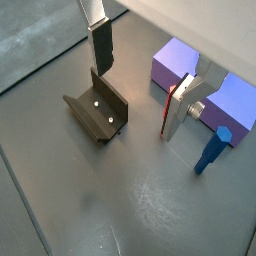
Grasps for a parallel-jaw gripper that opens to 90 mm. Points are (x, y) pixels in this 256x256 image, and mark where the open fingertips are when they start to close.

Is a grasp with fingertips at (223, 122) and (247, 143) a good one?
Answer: No

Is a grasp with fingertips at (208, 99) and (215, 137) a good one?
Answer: No

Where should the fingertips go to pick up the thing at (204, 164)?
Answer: [[203, 135], [226, 159]]

